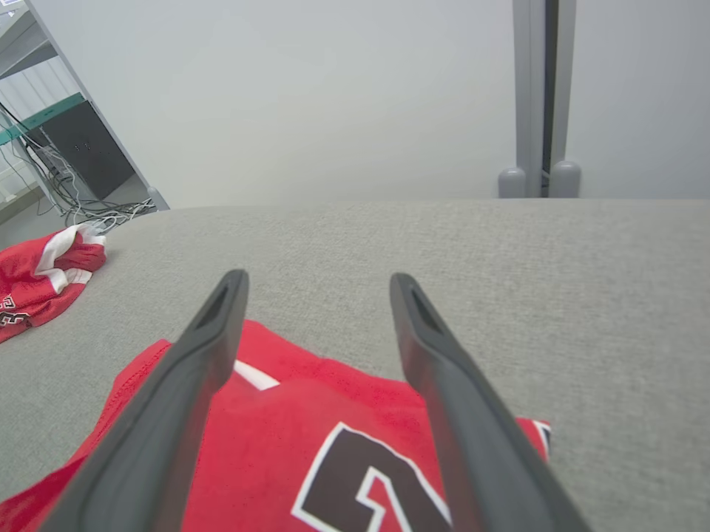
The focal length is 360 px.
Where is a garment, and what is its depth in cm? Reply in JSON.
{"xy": [26, 287], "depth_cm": 39.0}
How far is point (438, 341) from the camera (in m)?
0.081
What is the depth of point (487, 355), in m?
0.190
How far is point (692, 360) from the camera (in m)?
0.155
